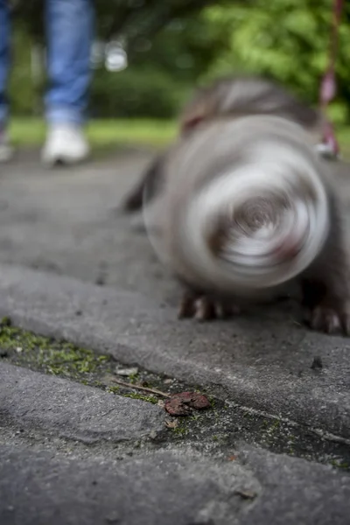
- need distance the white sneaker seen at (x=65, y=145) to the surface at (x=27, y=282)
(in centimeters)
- approx. 104.5 centimeters
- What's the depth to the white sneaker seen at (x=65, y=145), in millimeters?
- approx. 2606 millimeters
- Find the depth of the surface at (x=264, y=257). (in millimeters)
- approx. 1315 millimeters
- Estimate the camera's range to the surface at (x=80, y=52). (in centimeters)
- approx. 257.8 centimeters
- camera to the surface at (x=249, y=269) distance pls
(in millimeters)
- approx. 1323 millimeters
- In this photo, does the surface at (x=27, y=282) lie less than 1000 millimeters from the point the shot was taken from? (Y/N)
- N
